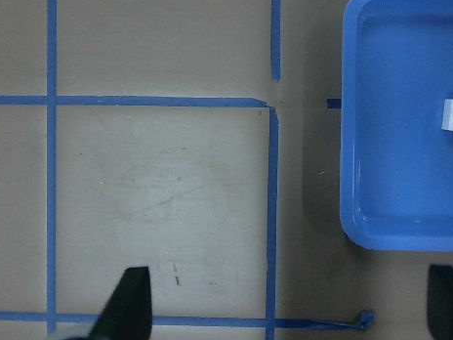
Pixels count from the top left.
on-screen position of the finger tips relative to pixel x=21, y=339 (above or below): above
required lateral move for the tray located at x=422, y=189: right
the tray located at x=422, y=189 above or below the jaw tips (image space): above
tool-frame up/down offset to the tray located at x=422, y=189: down: 6.5 cm
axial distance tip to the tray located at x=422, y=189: 31.9 cm
